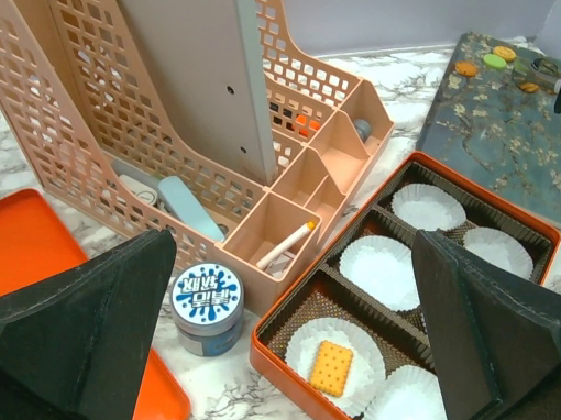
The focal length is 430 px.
Direction to move the gripper sideways, away from the small blue-and-white tin @ x=208, y=291: right.
Along the camera's depth axis, the small blue-and-white tin @ x=208, y=291 relative to the white paper cup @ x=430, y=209 is closer.
For the small blue-and-white tin @ x=208, y=291 to get to the white paper cup, it must be dragged across the image to the right.
